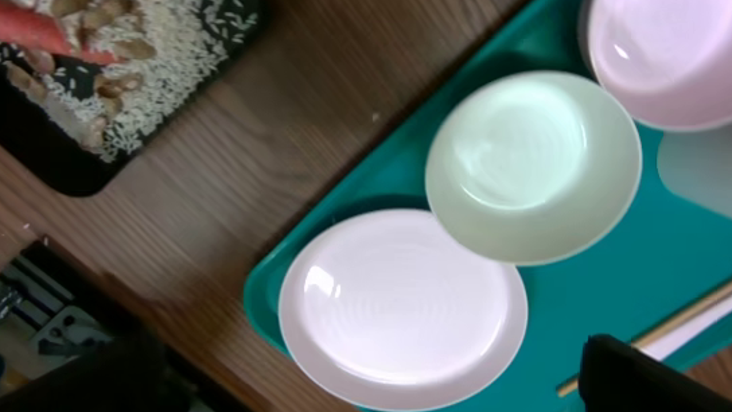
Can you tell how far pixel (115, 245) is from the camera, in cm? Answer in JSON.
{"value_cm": 34.3}
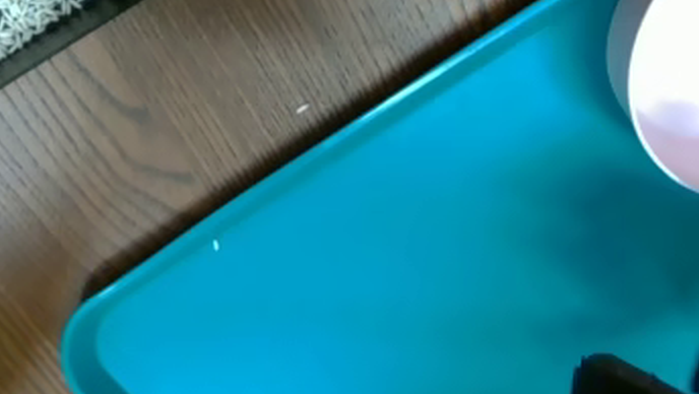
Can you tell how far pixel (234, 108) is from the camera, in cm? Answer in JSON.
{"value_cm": 29.9}
